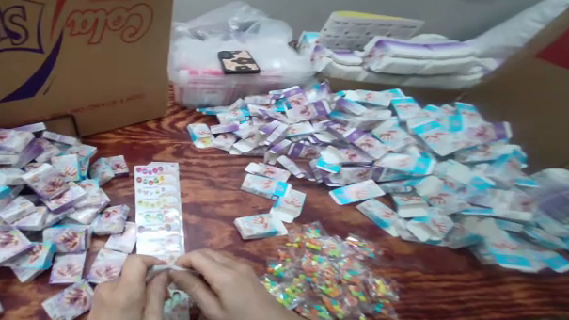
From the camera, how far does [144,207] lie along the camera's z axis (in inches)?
17.05

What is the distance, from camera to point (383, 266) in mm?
553

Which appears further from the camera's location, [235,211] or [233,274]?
[235,211]

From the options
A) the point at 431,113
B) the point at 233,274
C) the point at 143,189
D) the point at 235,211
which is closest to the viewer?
the point at 233,274

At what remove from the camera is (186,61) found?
649mm

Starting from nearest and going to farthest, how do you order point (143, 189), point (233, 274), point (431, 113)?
point (233, 274) < point (143, 189) < point (431, 113)

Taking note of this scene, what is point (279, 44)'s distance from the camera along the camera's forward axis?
788 mm

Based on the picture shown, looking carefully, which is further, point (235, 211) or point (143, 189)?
point (235, 211)

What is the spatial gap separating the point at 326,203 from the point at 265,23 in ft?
2.17

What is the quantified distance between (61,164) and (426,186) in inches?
25.27

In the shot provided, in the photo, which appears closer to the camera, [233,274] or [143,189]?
[233,274]

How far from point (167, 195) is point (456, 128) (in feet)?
1.86

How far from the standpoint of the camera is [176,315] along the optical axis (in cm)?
34.0

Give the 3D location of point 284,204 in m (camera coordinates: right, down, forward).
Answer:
(-0.006, 0.105, 0.563)

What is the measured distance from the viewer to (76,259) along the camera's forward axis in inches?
13.55

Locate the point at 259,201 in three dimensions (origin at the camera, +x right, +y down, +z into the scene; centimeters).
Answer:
(-4.8, 10.1, 56.3)

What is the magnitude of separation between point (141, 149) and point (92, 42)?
28.3cm

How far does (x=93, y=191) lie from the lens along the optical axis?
1.278 ft

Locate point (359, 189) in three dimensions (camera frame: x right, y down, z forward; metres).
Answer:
(0.127, 0.075, 0.653)

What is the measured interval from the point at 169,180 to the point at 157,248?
6.19 inches

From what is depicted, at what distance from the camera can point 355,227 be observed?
0.61 m

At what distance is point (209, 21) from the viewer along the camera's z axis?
2.621 feet

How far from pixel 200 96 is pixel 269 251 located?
483mm
